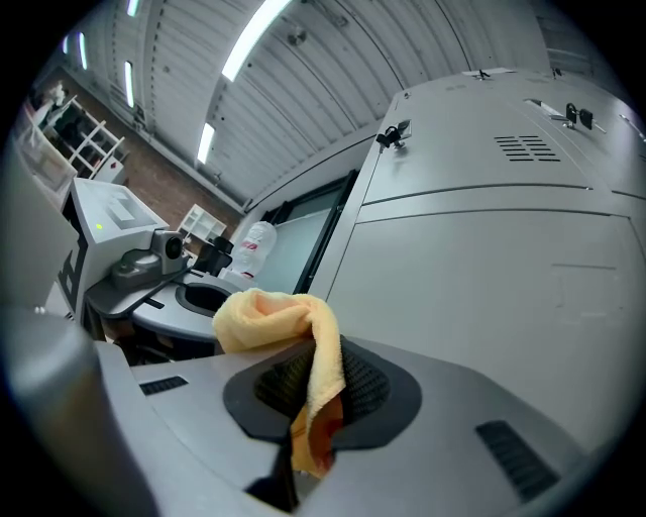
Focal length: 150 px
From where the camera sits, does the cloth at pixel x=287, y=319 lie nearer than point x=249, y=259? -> Yes.
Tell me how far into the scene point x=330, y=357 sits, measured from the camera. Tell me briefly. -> Roughly 8.9 centimetres from the viewpoint.
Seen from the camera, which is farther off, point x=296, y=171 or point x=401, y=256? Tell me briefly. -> I'd go with point x=296, y=171.
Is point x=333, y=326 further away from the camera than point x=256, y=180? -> No.
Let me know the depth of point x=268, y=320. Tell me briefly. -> 9.5 centimetres.
